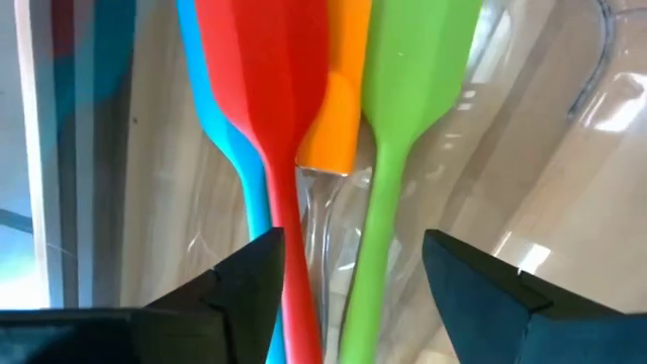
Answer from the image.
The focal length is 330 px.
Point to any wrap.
not in view
